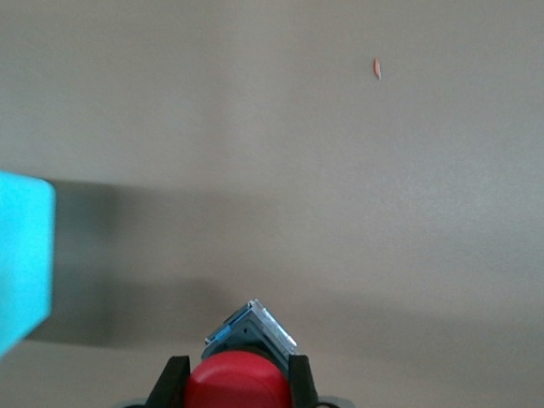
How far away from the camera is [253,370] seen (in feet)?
0.455

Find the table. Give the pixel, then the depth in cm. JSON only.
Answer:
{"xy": [348, 175], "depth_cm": 27.3}

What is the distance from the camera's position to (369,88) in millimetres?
270

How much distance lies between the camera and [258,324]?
0.618 ft

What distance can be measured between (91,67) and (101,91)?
0.017 meters

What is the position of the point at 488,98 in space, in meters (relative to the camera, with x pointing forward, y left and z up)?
(0.271, -0.139, 0.068)

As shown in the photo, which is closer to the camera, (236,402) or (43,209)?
(236,402)

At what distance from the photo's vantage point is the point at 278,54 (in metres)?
0.269

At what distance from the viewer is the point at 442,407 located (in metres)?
0.281

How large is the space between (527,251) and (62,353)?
322 millimetres

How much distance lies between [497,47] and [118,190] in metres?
0.260

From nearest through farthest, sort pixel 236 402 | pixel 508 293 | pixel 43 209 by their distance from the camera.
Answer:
pixel 236 402 < pixel 43 209 < pixel 508 293

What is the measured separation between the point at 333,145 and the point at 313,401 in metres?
0.180

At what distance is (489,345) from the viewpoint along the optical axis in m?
0.279

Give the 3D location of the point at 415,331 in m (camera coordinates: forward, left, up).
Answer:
(0.278, -0.097, -0.086)

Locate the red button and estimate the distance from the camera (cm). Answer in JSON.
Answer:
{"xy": [237, 407], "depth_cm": 13.8}

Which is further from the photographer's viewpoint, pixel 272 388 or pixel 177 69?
pixel 177 69

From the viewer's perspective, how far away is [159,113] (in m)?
0.270

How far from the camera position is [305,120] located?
27.1 centimetres
